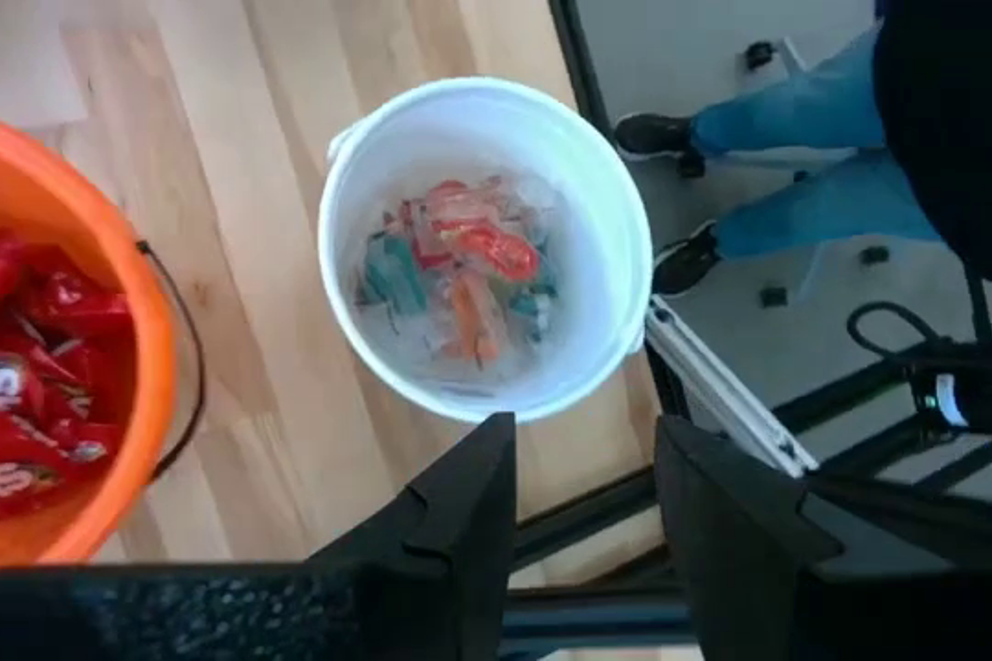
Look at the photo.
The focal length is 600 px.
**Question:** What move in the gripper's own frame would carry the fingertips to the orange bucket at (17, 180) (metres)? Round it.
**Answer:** left by 0.18 metres, up by 0.04 metres, forward by 0.10 metres

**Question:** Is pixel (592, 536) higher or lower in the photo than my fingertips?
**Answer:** lower

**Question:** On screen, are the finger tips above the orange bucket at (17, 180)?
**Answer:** no

